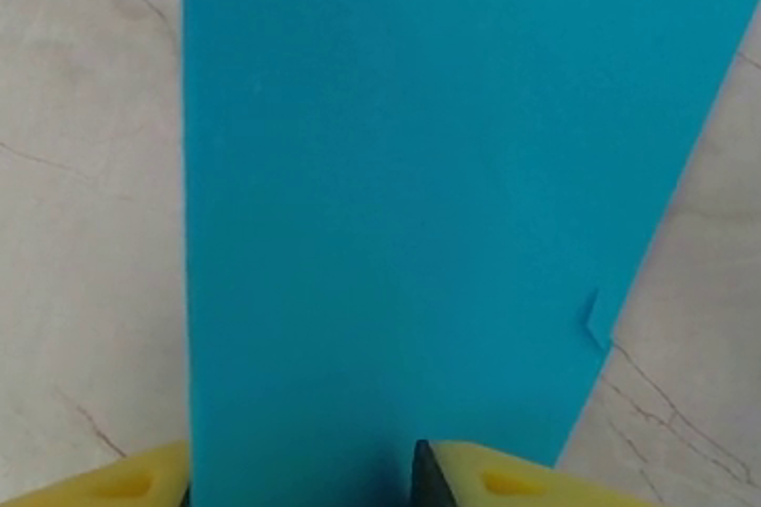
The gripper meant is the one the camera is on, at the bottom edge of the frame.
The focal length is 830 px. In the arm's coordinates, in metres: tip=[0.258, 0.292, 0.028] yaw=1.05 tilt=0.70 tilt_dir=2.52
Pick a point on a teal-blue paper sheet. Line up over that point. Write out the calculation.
Teal-blue paper sheet: at (442, 47)
Going straight down, the gripper lands at: (314, 479)
Offset right in the picture ≈ 0.020 m
Offset up in the picture ≈ 0.058 m
Picture right, in the arm's axes = (cos(yaw), sin(yaw)) = (cos(1.05), sin(1.05)) = (0.498, 0.867)
Picture up, in the arm's axes = (-sin(yaw), cos(yaw)) = (-0.867, 0.498)
Move = offset right * picture right + offset up * picture up = 0.020 * (0.498, 0.867) + 0.058 * (-0.867, 0.498) = (-0.040, 0.046) m
New position = tip + move = (0.258, 0.292) + (-0.040, 0.046) = (0.218, 0.338) m
Length of the move = sqrt((-0.040)^2 + 0.046^2) = 0.061 m
Already lined up (within 0.02 m)? 0.061 >= 0.02, so no
